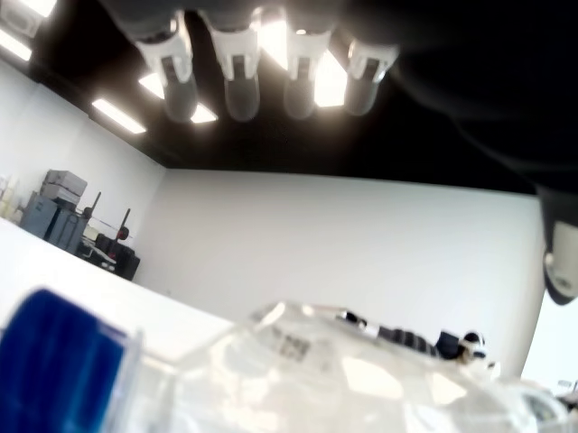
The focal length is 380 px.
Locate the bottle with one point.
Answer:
(362,380)

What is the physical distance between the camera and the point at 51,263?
0.476m
